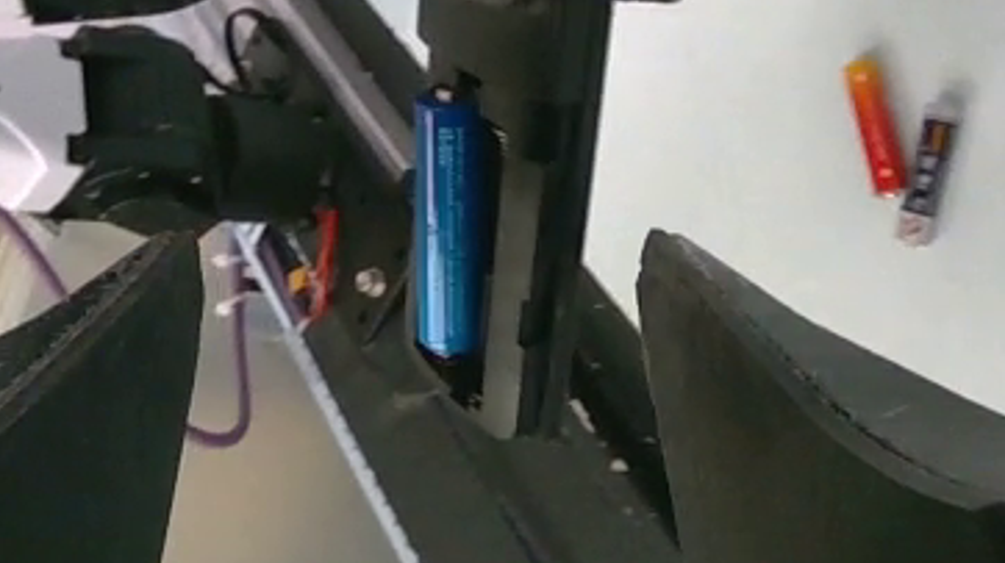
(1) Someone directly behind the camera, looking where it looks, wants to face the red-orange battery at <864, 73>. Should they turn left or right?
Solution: right
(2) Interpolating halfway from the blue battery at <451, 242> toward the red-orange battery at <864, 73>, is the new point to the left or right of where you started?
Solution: right
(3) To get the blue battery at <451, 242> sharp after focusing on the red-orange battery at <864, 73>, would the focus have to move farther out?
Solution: no
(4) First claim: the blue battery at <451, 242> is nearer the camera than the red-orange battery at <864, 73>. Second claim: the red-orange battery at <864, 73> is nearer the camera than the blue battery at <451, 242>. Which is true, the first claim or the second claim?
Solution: the first claim
